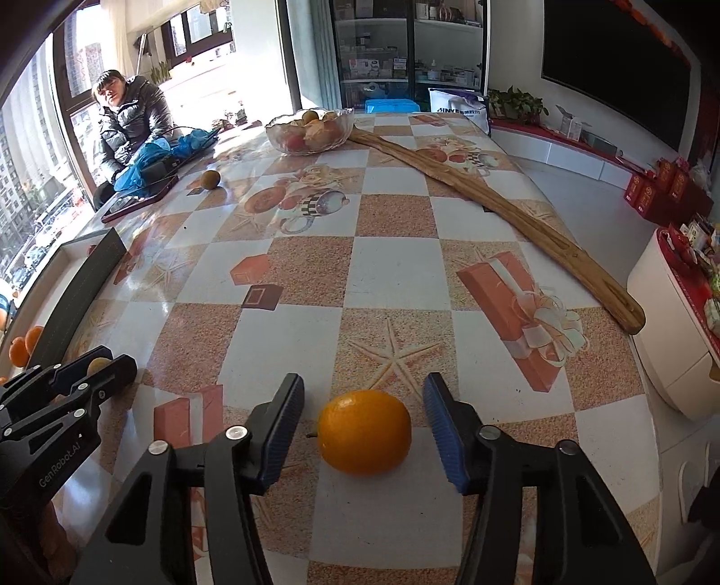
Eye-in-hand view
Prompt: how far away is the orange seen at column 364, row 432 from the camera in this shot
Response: Its depth is about 87 mm.

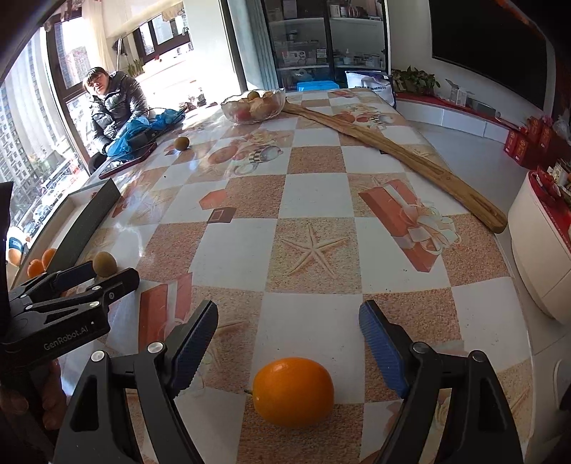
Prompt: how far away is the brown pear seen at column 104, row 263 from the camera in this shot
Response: Its depth is about 152 mm.

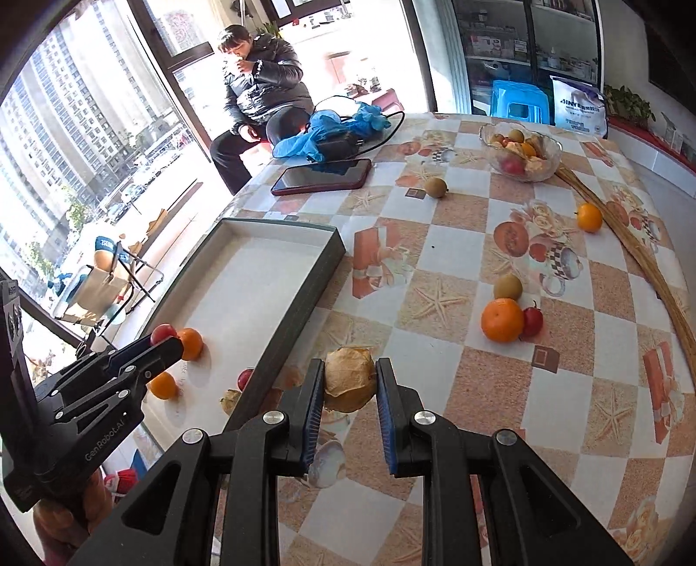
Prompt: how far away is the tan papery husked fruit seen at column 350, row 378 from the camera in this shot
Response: Its depth is about 99 mm.

